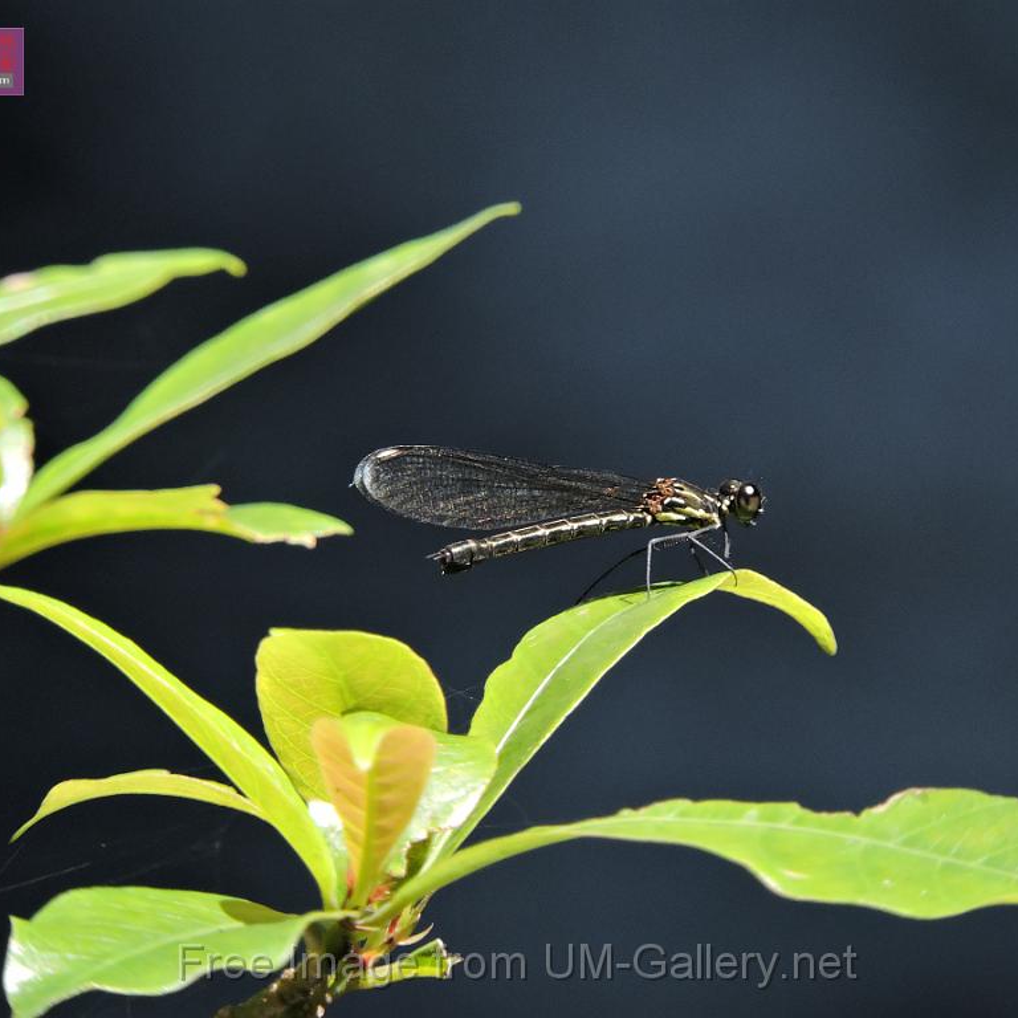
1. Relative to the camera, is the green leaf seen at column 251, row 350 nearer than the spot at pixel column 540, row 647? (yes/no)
yes
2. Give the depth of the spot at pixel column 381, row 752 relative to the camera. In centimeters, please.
Its depth is about 16.0 cm.
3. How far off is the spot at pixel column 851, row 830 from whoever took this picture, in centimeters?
16.3 cm or so.
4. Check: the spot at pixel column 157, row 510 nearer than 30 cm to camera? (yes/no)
yes
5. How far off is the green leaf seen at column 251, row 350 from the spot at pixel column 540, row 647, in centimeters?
It comes to 4.7 cm.
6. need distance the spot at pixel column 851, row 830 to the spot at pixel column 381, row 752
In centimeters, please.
~3.9 cm
